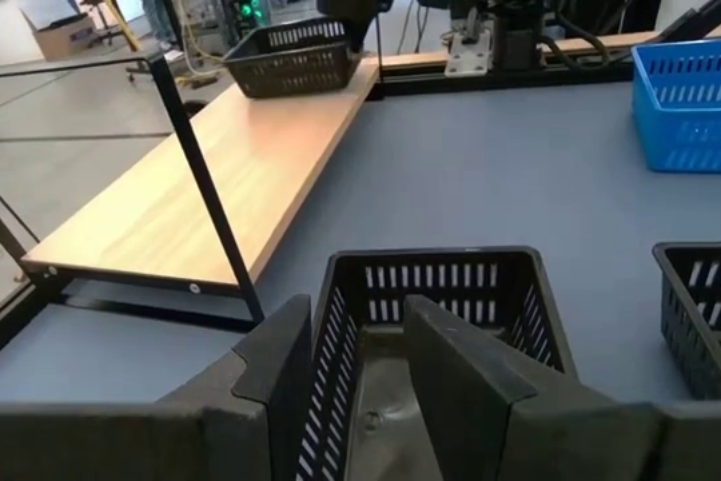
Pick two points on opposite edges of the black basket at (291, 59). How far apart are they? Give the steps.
Physical size ~ 14.5 cm
Edges: (226, 69), (351, 49)
Apparent size = sqrt((351 - 226)**2 + (69 - 49)**2) = 127 px
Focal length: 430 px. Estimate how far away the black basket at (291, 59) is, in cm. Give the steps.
Distance = focal length * physical size / apparent size = 430 * 14.5 / 127 = 49.1 cm
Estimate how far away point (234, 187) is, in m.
0.358
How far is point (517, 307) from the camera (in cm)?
23.5
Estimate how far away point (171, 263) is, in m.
0.290
